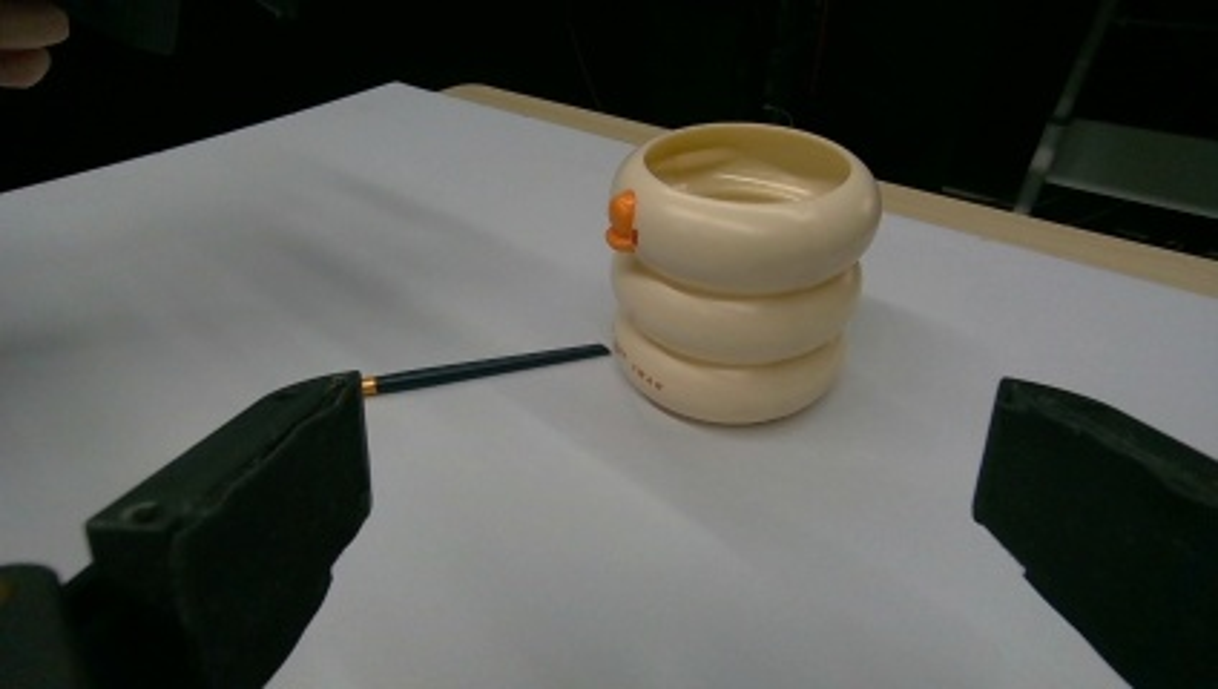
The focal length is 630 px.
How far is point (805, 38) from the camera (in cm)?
161.9
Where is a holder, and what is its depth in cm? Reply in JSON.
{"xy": [745, 268], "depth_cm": 21.0}
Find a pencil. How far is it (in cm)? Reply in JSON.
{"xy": [486, 368], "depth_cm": 29.2}
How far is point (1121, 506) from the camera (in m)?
0.066
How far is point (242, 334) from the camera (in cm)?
32.8
